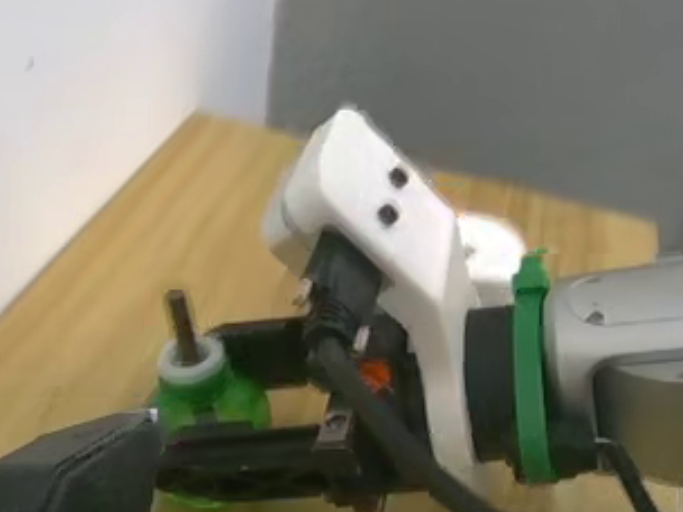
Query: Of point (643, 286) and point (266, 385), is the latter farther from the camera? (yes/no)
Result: yes
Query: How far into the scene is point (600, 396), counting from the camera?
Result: roughly 25 cm
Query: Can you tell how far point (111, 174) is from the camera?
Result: roughly 49 cm
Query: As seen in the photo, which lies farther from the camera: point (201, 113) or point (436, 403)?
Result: point (201, 113)
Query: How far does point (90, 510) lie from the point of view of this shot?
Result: roughly 8 cm
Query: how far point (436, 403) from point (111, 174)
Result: roughly 30 cm
